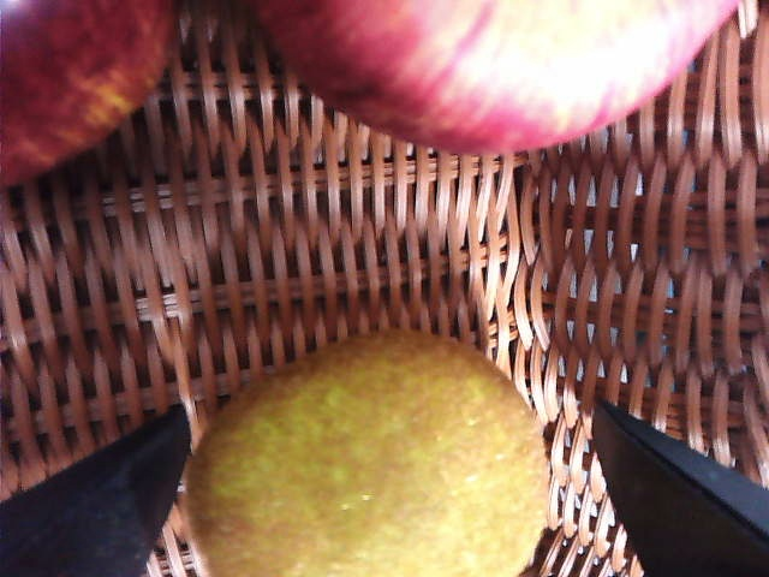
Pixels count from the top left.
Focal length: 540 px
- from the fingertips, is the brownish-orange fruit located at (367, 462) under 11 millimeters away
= no
